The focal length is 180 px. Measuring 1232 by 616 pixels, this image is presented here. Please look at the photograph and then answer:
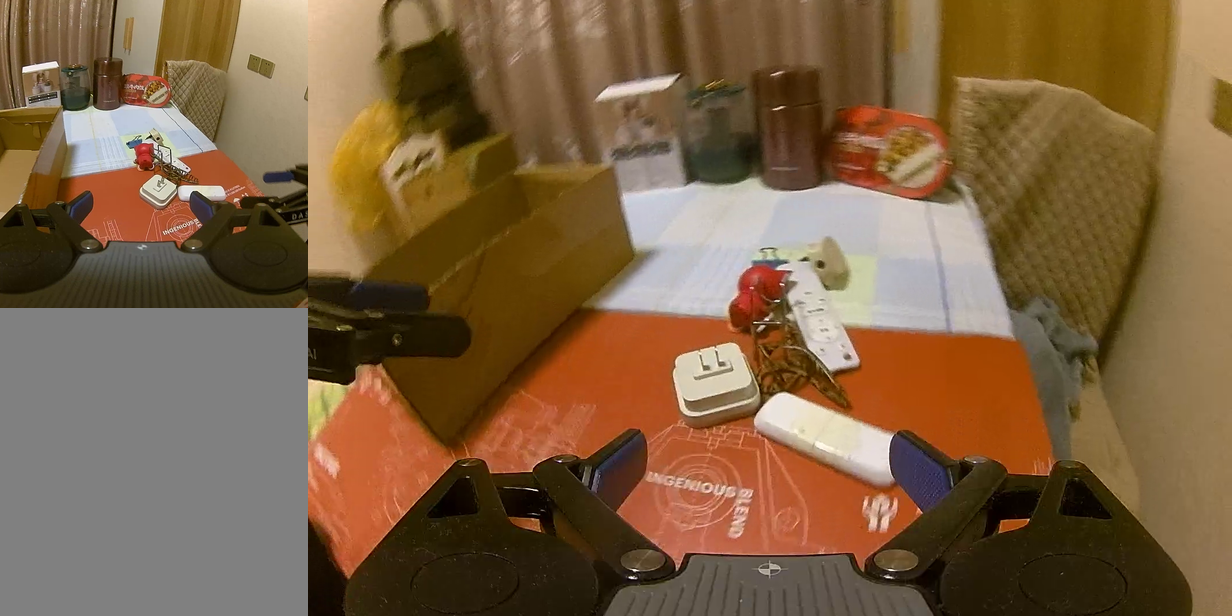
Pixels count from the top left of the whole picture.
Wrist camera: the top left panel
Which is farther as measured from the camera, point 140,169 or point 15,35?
point 15,35

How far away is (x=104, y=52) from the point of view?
4.233 ft

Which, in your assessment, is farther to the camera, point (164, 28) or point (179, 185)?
point (164, 28)

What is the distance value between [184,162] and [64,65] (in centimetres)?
132.5

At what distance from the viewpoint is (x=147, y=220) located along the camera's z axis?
0.321 meters

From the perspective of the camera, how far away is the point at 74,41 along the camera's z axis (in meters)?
1.100

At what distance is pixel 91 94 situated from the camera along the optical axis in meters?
0.697

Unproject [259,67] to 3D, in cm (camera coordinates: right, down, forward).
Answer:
(58.1, -46.2, 74.8)

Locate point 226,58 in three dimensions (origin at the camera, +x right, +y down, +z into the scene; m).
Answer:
(0.447, -0.568, 0.887)

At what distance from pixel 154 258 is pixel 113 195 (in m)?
0.318

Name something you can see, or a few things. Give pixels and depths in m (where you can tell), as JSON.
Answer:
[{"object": "green jar", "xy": [75, 87], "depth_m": 0.559}, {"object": "quilted chair", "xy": [196, 95], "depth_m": 0.867}, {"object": "white oblong case", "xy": [201, 192]}, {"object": "white carton", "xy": [42, 83], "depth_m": 0.470}, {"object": "white plug adapter", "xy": [158, 191], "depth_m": 0.344}, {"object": "blue binder clip", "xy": [133, 143]}]

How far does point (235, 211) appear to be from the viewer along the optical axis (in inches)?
3.42

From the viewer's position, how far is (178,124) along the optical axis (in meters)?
0.634

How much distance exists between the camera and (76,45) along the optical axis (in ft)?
3.688

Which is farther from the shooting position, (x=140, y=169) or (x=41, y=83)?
(x=41, y=83)

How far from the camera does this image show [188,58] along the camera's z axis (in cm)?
78.6

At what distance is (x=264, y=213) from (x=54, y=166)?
0.339 metres

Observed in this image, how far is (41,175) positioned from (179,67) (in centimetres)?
73.5
